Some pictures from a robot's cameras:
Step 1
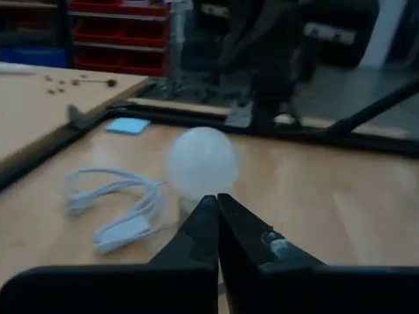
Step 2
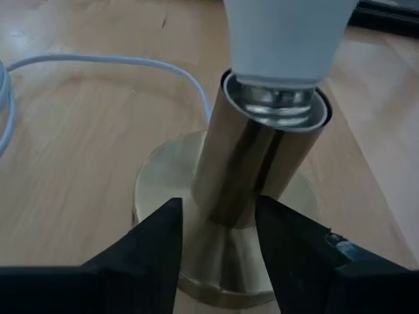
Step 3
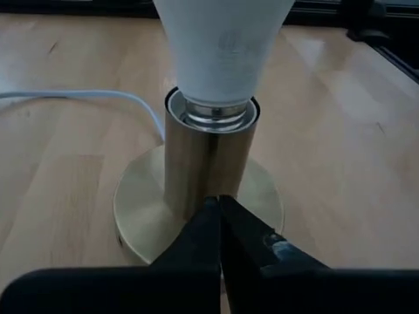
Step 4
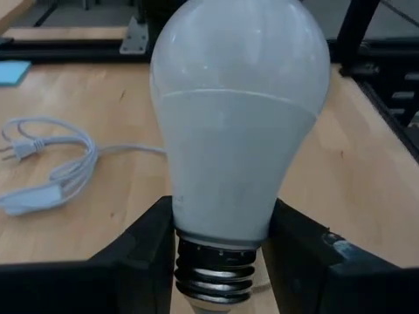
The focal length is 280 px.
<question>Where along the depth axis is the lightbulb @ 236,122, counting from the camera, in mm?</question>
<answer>74</answer>
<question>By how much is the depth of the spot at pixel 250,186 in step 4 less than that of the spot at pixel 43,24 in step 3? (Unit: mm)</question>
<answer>281</answer>
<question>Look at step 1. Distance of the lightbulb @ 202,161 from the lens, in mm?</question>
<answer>228</answer>
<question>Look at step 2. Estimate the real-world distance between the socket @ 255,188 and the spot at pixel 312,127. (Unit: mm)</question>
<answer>30</answer>
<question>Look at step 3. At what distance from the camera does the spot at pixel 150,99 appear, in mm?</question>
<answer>259</answer>
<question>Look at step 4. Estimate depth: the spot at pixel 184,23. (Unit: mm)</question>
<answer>75</answer>
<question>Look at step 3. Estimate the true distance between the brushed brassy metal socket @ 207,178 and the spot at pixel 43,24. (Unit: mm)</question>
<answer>371</answer>
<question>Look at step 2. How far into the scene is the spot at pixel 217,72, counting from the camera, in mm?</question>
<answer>262</answer>
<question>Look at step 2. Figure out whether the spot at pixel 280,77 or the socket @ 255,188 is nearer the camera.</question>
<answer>spot at pixel 280,77</answer>
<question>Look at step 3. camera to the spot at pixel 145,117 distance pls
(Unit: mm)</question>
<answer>239</answer>
